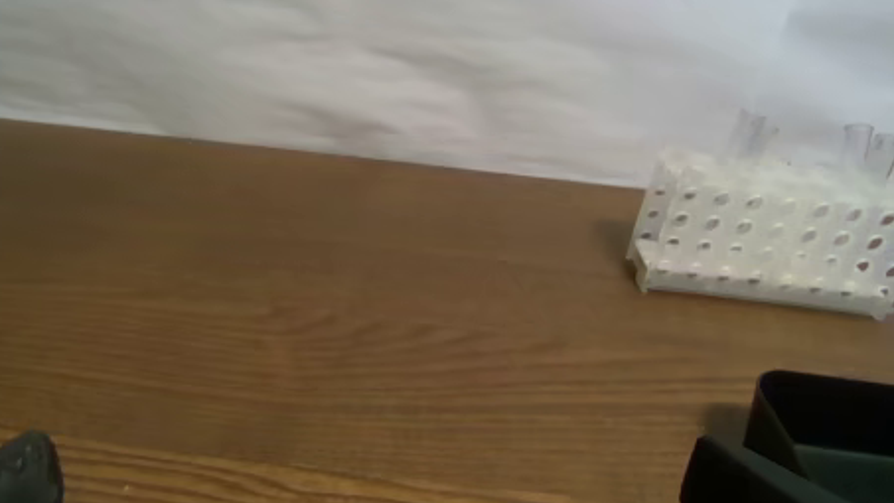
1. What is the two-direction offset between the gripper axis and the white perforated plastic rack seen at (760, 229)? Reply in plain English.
Shift 24.7 cm to the right and 11.5 cm down.
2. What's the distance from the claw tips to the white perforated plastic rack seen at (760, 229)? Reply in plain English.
About 43.3 cm straight-line.
